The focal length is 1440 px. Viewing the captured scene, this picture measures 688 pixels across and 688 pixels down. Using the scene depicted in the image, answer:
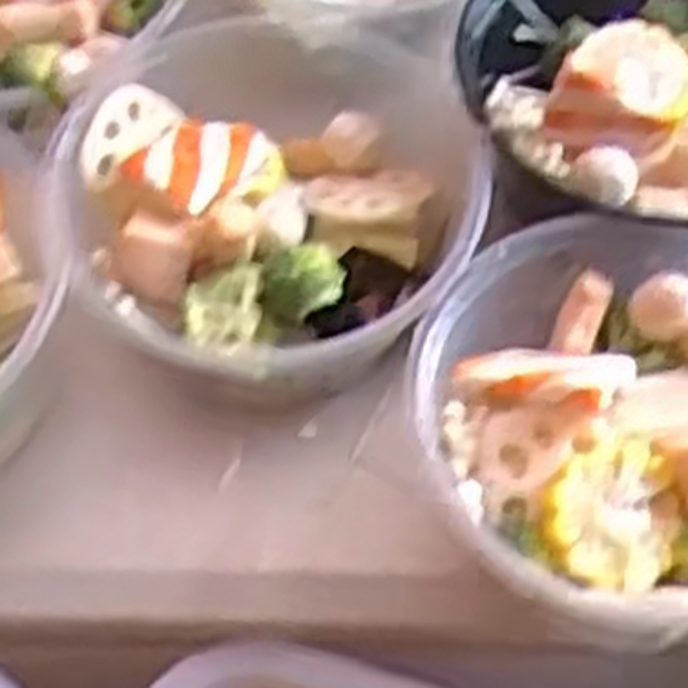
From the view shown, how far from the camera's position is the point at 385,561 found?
1.782 ft

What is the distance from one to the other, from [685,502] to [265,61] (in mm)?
263

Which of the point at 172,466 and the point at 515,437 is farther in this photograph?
the point at 172,466

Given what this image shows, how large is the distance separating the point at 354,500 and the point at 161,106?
0.179 m

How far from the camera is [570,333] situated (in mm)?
538

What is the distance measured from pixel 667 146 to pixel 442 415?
15.9 cm

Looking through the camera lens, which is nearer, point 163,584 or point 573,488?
point 573,488

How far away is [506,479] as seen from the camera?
50.7cm

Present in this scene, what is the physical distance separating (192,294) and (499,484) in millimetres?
135

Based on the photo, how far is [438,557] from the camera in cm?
54.4

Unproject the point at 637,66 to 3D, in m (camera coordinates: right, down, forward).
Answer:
(0.124, -0.117, 0.599)

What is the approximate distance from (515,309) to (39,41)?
23.7cm

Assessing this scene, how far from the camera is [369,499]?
0.560 m

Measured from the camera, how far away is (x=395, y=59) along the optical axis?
607 mm

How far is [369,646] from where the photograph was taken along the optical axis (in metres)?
0.535

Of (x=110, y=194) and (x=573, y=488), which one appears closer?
(x=573, y=488)

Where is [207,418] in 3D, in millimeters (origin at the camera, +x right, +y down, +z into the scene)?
(-55, 30, 592)

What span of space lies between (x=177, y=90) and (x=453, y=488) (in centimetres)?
22.8

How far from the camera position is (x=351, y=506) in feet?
1.830

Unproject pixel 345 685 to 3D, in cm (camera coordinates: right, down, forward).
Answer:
(0.1, 12.4, 53.9)

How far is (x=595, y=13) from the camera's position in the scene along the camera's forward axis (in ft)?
2.084
